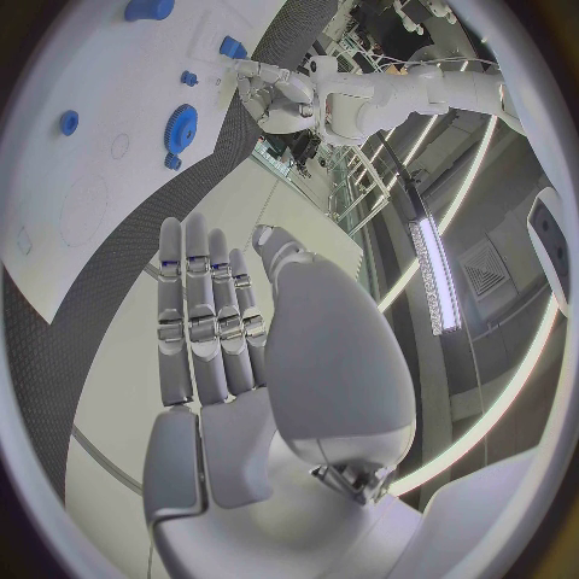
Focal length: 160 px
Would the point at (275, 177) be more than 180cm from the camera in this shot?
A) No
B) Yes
A
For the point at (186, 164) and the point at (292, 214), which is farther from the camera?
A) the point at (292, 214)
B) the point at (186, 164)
A
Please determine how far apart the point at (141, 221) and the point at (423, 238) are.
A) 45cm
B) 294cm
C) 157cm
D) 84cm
D
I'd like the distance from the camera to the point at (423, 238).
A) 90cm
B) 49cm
B
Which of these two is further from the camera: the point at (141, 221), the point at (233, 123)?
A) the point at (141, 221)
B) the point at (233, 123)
B
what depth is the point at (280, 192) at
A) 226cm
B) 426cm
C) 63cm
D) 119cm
D
